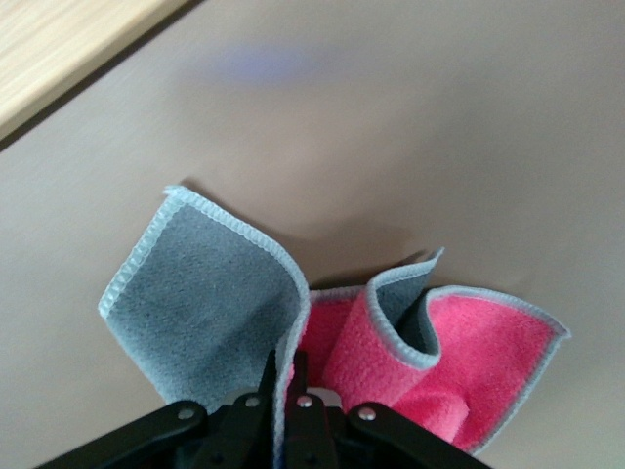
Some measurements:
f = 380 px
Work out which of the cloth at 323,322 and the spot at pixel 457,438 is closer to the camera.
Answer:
The cloth at 323,322 is closer.
